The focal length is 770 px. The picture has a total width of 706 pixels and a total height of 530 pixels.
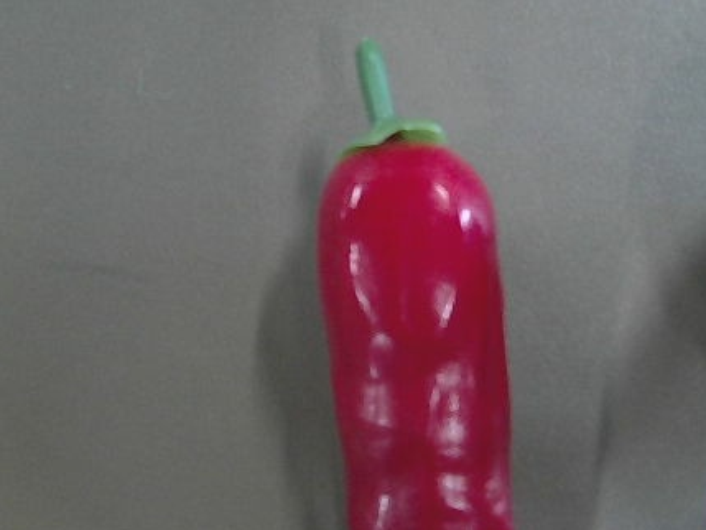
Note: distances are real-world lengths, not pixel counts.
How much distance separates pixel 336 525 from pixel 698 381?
0.270 feet

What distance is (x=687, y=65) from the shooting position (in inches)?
6.62

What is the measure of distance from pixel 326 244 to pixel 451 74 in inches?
2.10

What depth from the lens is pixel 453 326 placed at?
0.134 meters

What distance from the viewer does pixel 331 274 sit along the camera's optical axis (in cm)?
14.1

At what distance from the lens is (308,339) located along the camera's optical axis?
16.1 cm

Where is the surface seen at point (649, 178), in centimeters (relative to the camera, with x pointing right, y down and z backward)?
(6.4, -1.9, -16.5)

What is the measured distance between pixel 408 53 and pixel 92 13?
6.9 centimetres

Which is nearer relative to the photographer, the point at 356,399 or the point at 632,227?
the point at 356,399

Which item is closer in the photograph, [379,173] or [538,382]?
[379,173]

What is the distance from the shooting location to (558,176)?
0.165 meters

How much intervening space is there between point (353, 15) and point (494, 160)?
0.044 m

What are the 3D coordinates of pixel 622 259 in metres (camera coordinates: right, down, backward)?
(0.058, -0.001, -0.162)

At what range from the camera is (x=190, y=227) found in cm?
16.5

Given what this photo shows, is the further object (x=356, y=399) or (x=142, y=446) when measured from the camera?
(x=142, y=446)

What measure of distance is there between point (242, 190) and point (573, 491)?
9.5cm

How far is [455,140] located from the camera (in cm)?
16.7

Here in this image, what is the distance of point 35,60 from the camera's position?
0.171 m

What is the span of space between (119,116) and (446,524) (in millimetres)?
109

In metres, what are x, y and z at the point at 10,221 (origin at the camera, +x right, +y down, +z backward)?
(-0.072, -0.009, -0.166)

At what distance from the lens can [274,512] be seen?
15.6cm
